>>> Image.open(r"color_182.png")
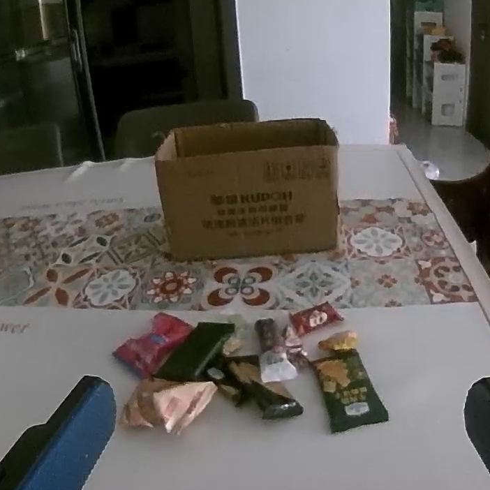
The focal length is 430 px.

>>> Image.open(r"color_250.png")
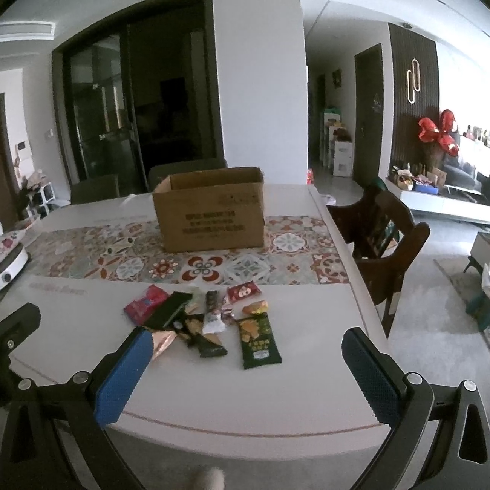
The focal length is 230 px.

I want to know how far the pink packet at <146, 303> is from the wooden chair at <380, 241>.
25.9 inches

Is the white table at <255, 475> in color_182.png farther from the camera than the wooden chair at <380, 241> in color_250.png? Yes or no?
no

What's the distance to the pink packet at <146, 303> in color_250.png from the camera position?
14.2 inches

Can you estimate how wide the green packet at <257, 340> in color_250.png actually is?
1.8 inches

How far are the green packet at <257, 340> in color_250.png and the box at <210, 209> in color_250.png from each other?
10.6 inches

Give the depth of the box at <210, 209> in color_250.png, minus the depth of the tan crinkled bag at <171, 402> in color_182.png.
4.7 inches

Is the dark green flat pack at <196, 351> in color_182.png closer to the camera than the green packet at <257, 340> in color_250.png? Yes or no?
no

